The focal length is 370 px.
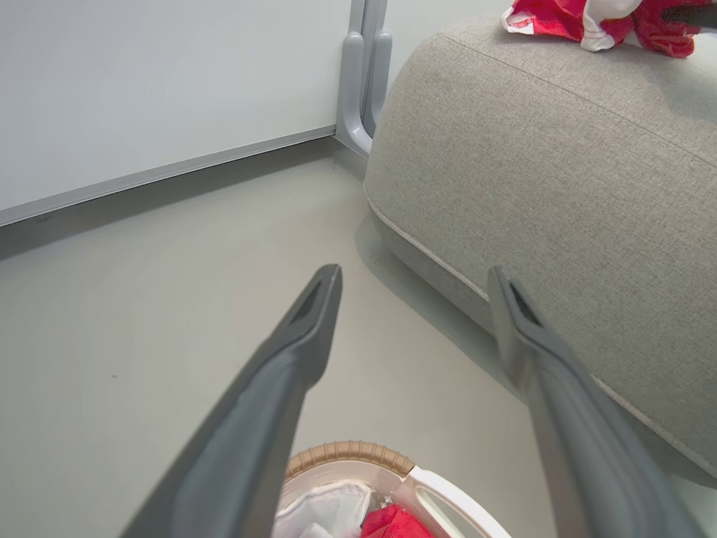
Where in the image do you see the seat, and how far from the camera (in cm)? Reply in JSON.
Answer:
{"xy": [597, 187], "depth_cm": 26.3}

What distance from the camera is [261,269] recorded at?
523 millimetres

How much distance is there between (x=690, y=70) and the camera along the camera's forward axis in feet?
0.889

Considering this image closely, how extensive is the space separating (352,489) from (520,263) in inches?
9.39

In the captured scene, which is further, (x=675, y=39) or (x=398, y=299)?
(x=398, y=299)

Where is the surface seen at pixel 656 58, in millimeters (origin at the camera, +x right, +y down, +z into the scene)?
(269, -191, 280)

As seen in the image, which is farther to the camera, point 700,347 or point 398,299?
point 398,299

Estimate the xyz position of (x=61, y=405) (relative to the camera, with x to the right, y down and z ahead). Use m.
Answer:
(-0.284, 0.131, 0.375)

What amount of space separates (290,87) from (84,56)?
261 mm

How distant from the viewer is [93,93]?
414mm

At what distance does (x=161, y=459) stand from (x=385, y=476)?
23.2 cm

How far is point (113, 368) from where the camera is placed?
40.6cm

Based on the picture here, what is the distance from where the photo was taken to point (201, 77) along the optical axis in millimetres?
474

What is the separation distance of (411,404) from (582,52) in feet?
1.304

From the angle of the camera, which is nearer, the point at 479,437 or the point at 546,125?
the point at 546,125

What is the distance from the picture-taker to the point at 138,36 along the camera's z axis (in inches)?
15.89

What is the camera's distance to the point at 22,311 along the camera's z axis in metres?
0.434

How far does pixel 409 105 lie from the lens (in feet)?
1.201
